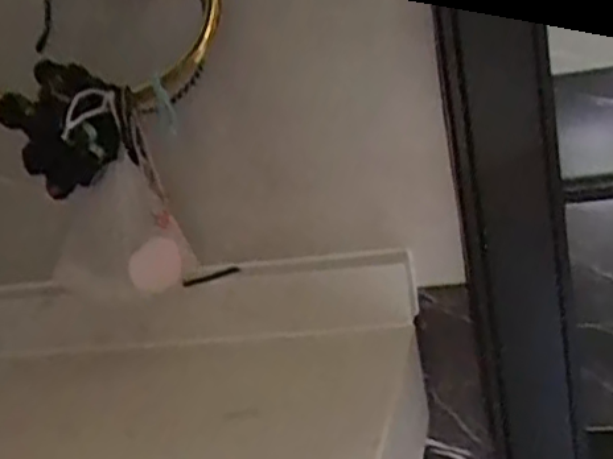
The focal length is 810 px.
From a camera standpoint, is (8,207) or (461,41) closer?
(461,41)

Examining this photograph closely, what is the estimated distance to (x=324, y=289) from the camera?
2.074ft

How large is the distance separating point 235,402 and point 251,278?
147 millimetres

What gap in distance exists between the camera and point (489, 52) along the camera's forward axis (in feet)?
1.602

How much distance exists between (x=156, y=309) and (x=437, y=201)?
239mm

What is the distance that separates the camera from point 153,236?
1.950 feet

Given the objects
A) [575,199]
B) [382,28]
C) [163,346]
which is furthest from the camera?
[575,199]

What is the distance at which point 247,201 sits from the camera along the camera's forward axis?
698 mm

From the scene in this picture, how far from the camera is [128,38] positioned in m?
0.608

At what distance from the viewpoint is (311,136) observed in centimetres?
65.4

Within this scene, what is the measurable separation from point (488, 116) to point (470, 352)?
0.191 metres

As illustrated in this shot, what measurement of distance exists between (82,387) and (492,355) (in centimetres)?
32.5

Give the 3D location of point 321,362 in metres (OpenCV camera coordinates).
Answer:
(0.011, 0.092, 0.558)

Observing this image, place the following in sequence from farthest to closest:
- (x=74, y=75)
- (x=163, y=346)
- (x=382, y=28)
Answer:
(x=163, y=346)
(x=382, y=28)
(x=74, y=75)

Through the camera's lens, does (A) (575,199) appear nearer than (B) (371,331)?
No

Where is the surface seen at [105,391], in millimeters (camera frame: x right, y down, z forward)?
(-153, 123, 618)

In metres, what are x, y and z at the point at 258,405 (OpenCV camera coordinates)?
(-0.032, 0.116, 0.530)

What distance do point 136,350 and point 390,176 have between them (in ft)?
0.827

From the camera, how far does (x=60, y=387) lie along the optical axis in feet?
2.108

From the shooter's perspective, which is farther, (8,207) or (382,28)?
(8,207)

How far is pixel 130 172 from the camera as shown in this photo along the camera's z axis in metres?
0.559

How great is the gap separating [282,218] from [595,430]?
1.445m

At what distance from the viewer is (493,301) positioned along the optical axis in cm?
63.3
